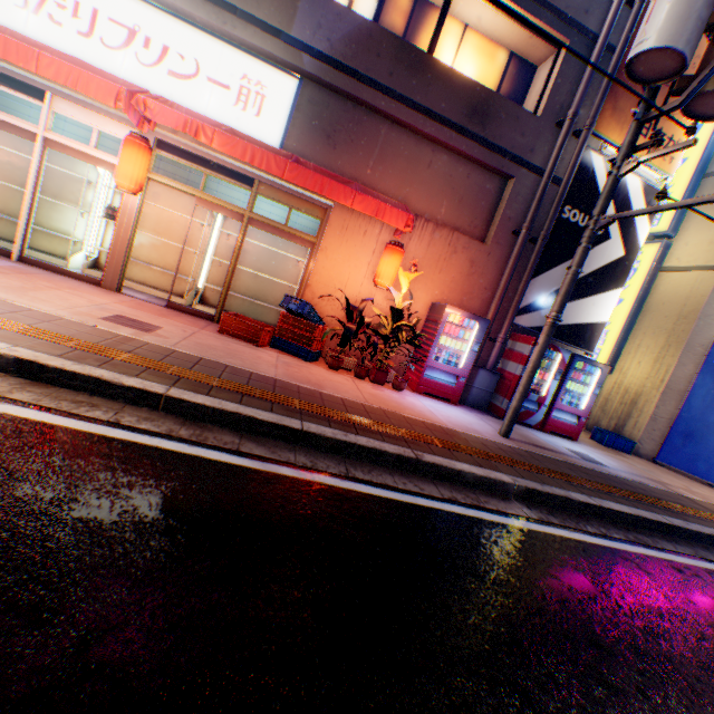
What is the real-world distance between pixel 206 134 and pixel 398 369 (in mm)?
6067

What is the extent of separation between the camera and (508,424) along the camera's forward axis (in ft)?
22.1

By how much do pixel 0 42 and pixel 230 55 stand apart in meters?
3.50

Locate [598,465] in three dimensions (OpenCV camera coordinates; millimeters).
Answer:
(4916, 2214, 7266)

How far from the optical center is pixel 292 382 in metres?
5.39

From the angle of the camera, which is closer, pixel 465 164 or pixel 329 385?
pixel 329 385

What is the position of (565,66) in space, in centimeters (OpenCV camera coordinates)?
(465, -650, 798)

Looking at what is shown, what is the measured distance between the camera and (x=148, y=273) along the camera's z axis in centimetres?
895

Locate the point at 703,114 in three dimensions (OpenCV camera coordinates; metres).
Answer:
(5.62, -3.94, 5.80)

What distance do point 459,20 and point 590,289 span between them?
711 centimetres

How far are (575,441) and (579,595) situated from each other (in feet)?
24.3

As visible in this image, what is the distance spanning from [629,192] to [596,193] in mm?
946

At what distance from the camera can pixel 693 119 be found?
594 centimetres

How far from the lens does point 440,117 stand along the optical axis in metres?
7.71

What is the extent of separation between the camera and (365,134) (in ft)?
25.4

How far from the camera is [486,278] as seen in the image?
28.5ft

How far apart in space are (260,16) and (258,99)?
1337 millimetres

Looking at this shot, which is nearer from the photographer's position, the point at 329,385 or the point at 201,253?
the point at 329,385

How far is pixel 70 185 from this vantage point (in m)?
8.27

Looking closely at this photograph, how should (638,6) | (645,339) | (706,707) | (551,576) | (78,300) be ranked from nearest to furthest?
(706,707), (551,576), (78,300), (638,6), (645,339)

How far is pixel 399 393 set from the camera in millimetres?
7414

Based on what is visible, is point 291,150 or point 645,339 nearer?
point 291,150

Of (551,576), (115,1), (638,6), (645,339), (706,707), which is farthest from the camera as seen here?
(645,339)
